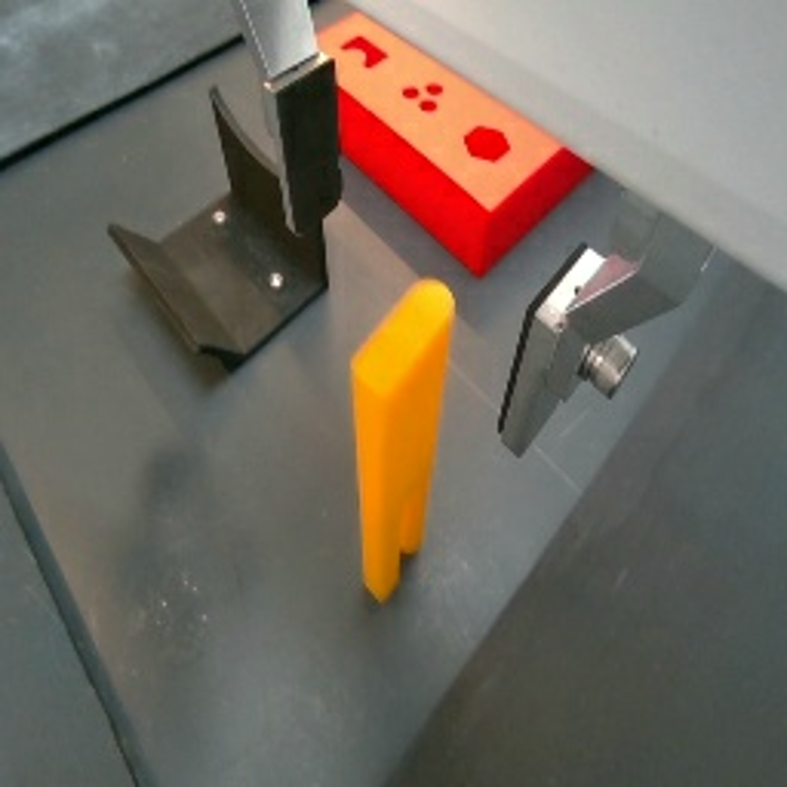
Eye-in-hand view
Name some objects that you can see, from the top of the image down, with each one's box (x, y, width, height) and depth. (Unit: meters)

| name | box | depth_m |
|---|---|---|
| red block with holes | [320, 12, 270, 265] | 0.347 |
| black metal bracket | [108, 89, 221, 280] | 0.363 |
| yellow plastic block | [350, 280, 105, 323] | 0.144 |

